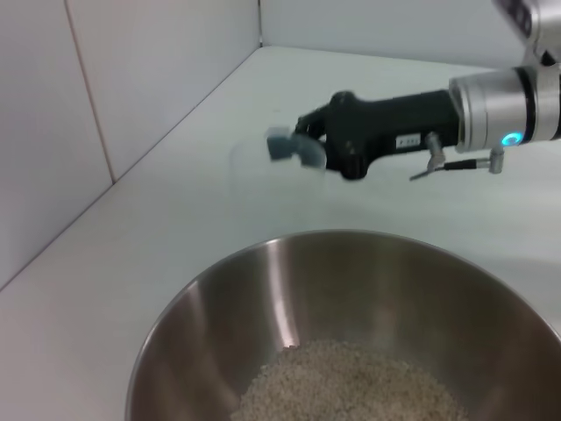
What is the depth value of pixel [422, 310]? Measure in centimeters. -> 36
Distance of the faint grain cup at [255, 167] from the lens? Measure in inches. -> 23
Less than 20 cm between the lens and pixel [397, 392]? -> no
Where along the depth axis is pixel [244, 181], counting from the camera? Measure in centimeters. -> 55
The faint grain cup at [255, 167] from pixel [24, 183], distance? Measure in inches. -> 9
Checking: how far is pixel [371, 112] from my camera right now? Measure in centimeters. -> 39
